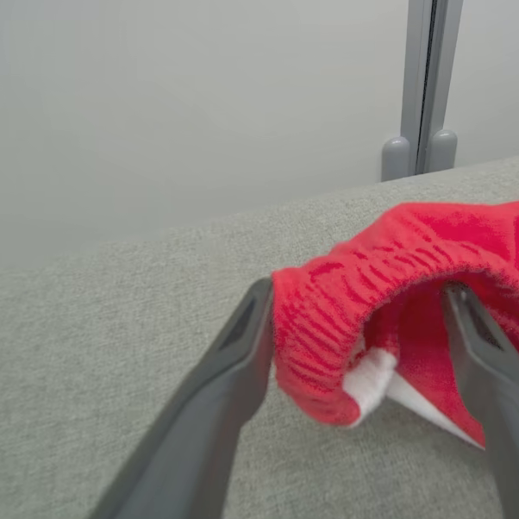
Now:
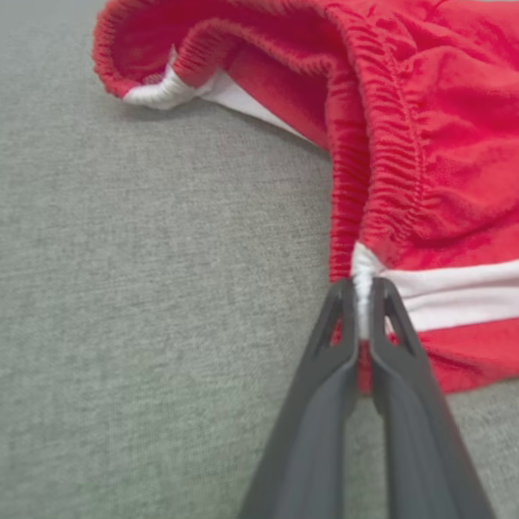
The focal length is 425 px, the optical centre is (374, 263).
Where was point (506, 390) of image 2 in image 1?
out of view
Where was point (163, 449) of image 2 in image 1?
out of view
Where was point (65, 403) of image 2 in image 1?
out of view
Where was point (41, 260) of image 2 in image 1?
out of view
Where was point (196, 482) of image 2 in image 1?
out of view
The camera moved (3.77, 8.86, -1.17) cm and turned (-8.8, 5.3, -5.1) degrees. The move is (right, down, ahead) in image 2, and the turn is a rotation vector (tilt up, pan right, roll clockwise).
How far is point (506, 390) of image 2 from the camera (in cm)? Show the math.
Same point in image 1: out of view, so can't triangulate
Depth ≈ 11.4 cm
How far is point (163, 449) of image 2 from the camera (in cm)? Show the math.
Same point in image 1: out of view, so can't triangulate
Depth ≈ 9.3 cm
